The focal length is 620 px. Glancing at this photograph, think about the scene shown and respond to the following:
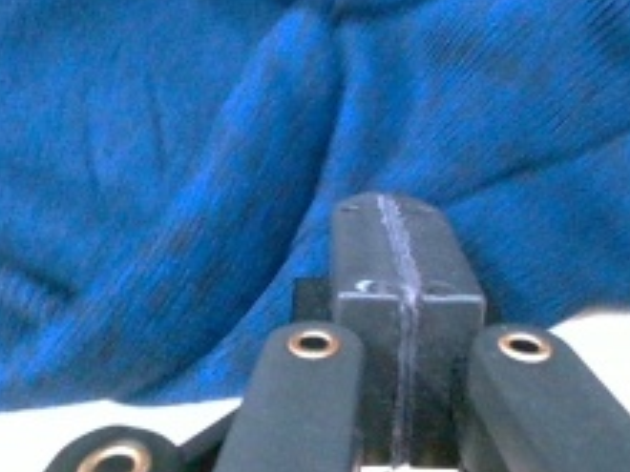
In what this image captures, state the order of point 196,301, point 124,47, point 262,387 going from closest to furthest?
point 262,387, point 196,301, point 124,47

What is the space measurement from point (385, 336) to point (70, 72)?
4.92 inches

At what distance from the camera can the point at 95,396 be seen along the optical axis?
0.393ft

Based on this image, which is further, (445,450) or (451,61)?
(451,61)

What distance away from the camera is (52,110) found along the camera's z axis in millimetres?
159

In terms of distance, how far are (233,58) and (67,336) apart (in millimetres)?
79

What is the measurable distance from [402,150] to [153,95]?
6.5cm

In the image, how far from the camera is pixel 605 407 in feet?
0.207

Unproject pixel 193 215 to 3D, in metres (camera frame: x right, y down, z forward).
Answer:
(-0.024, -0.004, 0.123)

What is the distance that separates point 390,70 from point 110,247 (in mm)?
78

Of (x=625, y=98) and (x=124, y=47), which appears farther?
(x=124, y=47)

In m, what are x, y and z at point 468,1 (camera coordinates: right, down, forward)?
(0.038, -0.058, 0.150)

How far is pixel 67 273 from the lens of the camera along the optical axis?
139 mm

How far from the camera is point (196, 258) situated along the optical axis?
117 millimetres

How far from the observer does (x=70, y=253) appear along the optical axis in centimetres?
14.0

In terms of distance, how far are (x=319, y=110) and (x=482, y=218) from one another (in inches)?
1.78

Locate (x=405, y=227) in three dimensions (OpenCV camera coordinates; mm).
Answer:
(14, -1, 95)

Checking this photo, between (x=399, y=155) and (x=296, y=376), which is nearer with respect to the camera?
(x=296, y=376)

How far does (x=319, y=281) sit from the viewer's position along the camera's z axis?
99mm

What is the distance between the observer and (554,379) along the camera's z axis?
67 millimetres

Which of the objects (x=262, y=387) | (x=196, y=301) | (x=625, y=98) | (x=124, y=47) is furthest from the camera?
(x=124, y=47)

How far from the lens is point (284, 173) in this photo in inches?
5.53

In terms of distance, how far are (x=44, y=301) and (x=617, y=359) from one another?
12.0cm
